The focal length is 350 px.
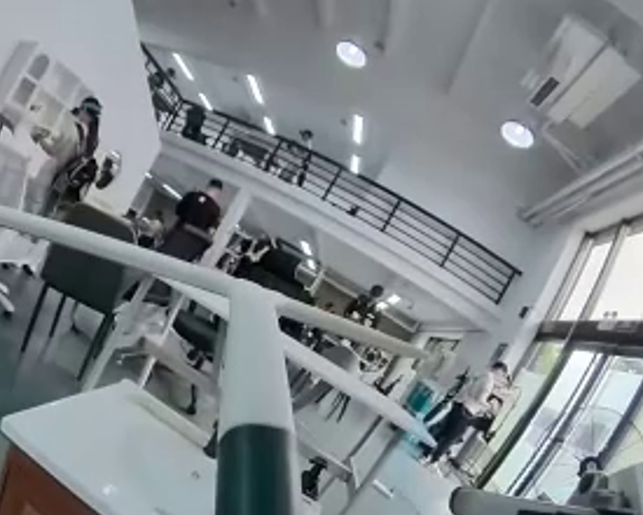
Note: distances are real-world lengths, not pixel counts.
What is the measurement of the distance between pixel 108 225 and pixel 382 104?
6253 millimetres

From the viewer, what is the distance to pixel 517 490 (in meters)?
3.33

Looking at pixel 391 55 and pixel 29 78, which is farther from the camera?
pixel 391 55

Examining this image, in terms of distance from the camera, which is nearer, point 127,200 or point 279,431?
point 279,431

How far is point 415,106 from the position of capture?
651.9cm

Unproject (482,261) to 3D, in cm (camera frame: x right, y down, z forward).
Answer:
(289.8, -3.2, 643.7)

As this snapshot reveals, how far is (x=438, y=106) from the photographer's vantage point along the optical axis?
6409 mm

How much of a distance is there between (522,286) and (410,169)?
2.81 m

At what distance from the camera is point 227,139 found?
7245 mm

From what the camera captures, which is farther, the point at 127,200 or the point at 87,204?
the point at 127,200

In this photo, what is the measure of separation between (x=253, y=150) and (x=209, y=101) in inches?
74.89

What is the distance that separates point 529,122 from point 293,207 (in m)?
4.02

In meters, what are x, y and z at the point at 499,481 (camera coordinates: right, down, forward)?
(2.429, 2.656, 3.808)

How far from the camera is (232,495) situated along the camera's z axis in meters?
0.07

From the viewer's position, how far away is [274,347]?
4.51 inches

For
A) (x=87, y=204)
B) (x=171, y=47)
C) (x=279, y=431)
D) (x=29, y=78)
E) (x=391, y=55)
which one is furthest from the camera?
(x=171, y=47)

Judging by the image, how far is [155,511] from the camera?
42.0 cm

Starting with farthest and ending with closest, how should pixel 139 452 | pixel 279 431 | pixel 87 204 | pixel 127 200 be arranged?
pixel 127 200 → pixel 87 204 → pixel 139 452 → pixel 279 431

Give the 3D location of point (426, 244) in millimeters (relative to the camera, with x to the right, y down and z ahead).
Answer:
(1860, -264, 6489)

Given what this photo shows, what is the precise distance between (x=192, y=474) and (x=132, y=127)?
16.109 ft

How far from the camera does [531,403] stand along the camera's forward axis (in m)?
4.23

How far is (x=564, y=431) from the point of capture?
3368 millimetres

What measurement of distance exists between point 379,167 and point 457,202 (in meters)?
1.58
